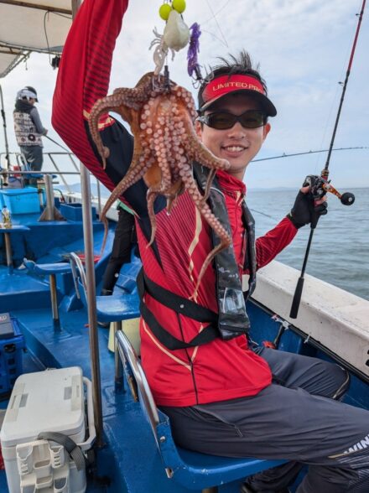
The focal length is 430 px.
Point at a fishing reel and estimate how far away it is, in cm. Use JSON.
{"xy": [324, 188], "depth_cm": 101.5}
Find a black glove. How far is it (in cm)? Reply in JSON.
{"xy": [306, 210], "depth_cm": 101.7}
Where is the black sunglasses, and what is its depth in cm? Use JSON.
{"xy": [232, 119], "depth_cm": 75.9}
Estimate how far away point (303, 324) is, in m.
1.075
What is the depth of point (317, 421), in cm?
70.0
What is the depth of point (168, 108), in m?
0.510
